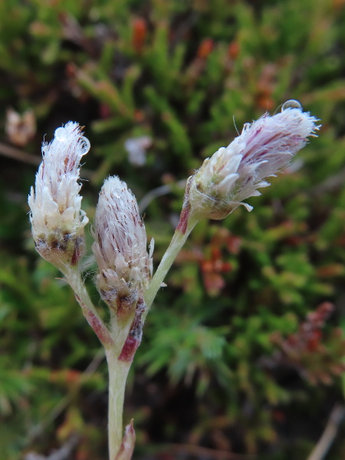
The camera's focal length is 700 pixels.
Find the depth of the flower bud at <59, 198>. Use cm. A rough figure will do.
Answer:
5 cm
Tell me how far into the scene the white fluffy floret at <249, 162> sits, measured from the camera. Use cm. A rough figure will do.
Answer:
5 cm
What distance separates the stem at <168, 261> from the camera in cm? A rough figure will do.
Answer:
5 cm
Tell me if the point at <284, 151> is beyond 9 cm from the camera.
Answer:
Nope
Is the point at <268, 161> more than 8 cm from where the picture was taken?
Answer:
Nope
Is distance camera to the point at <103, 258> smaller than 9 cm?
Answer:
Yep
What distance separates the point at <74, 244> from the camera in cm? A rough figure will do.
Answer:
5 cm
